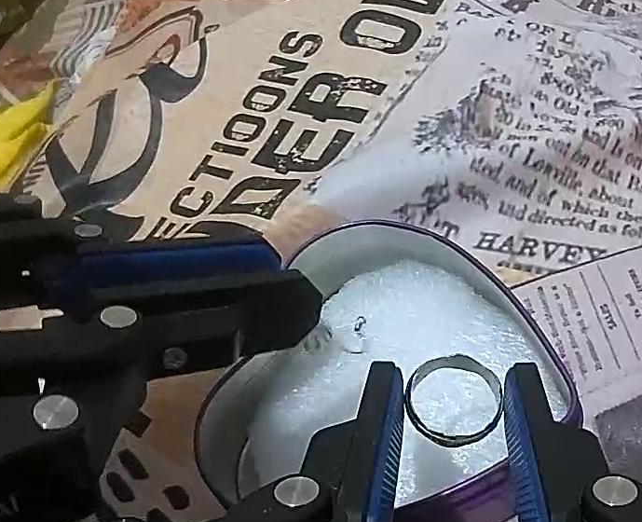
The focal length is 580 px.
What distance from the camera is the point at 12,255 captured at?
123 millimetres

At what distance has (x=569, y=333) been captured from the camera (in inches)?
6.64

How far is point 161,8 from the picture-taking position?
494mm

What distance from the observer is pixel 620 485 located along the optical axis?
0.070m

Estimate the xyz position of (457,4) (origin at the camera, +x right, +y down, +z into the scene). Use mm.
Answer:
(66, -132, 269)

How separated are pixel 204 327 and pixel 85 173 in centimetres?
19.0

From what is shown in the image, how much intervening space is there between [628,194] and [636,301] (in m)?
0.061

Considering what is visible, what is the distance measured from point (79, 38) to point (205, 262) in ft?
3.124

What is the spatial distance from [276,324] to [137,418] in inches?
3.49

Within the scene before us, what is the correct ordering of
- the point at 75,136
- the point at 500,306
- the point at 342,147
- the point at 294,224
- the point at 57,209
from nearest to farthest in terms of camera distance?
the point at 500,306, the point at 294,224, the point at 342,147, the point at 57,209, the point at 75,136

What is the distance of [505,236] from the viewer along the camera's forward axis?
0.205m

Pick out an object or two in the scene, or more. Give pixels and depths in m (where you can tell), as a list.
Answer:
- small silver earring [357, 328]: 0.174 m
- silver ring [455, 401]

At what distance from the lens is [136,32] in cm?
50.7

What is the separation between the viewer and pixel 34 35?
993mm

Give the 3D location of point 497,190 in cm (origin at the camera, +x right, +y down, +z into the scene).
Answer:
(6.7, -2.7, 21.1)

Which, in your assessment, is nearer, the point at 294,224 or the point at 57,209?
the point at 294,224

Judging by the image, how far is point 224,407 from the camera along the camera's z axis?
15.9cm

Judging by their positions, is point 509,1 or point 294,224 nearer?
point 294,224
